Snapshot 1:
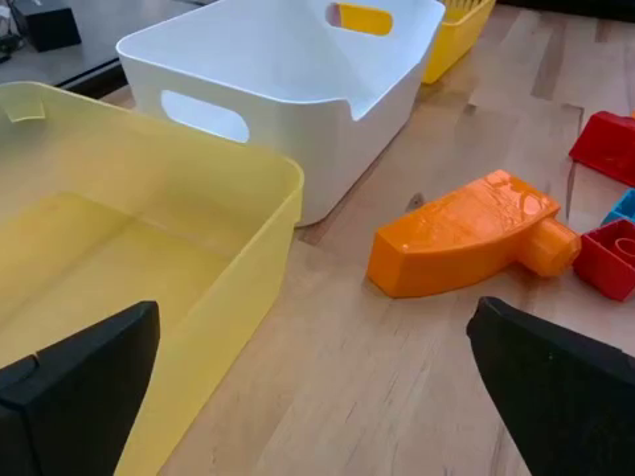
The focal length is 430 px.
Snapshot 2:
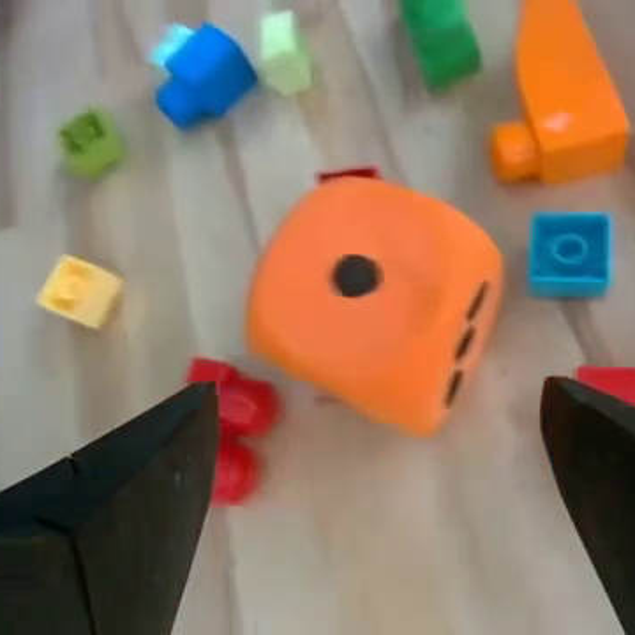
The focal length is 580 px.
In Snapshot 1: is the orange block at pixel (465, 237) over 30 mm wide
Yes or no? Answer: Yes
